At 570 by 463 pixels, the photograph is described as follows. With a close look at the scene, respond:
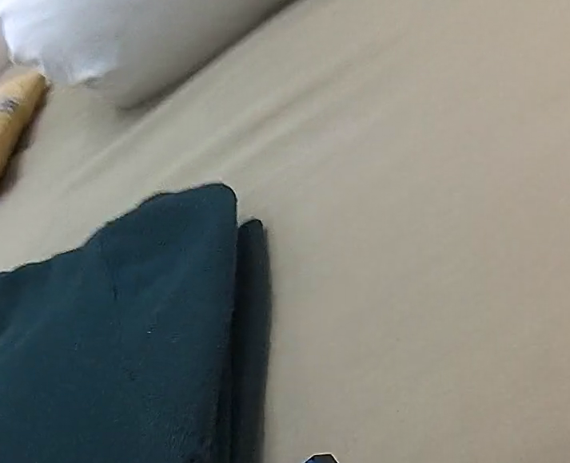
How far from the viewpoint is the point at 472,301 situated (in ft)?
0.614

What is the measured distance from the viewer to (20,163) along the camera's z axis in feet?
2.105

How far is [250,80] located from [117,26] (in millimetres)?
126

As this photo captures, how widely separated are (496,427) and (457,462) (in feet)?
0.060

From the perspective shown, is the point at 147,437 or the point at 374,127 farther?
the point at 374,127

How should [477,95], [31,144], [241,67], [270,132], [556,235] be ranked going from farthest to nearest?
[31,144] → [241,67] → [270,132] → [477,95] → [556,235]

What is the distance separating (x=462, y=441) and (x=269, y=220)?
0.160 m

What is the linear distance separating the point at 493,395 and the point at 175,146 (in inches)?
11.88

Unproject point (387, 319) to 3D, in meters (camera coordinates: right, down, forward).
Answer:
(0.043, 0.034, 0.201)

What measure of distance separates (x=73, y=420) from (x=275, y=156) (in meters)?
0.193

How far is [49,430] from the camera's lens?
0.205 metres

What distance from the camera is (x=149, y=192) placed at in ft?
1.189

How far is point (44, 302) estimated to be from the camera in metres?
0.282

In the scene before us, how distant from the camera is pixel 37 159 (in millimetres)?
602

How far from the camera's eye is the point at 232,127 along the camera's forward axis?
35.3 cm

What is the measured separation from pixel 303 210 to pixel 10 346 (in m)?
0.195

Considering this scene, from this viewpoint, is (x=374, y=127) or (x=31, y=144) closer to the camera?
(x=374, y=127)

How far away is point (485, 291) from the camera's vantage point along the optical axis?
187mm

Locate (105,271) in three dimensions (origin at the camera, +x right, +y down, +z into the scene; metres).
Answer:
(-0.104, 0.022, 0.274)

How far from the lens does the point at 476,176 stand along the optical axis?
224 mm

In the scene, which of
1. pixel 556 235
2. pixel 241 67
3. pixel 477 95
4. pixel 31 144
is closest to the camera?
pixel 556 235

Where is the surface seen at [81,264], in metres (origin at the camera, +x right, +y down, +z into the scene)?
(-0.127, 0.019, 0.291)

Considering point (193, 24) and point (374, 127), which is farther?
point (193, 24)
